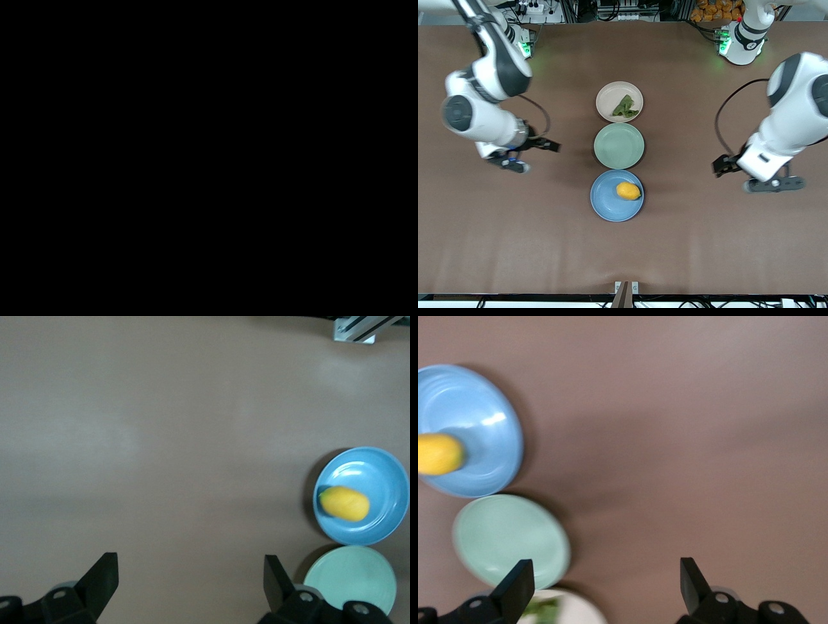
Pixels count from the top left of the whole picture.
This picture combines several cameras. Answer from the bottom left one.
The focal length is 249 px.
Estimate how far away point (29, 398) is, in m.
0.450
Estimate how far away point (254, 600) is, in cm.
51.3
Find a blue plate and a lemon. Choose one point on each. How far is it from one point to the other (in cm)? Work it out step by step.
Blue plate: pixel (378, 522), depth ≈ 50.6 cm
Lemon: pixel (345, 503), depth ≈ 44.7 cm
Offset across the image ≈ 11.1 cm
Depth offset = 50.6 − 44.7 = 5.9 cm
Straight-line distance = √(offset across the image² + depth offset²) = √(11.1² + 5.9²) = 12.6 cm
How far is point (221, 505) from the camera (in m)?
0.492
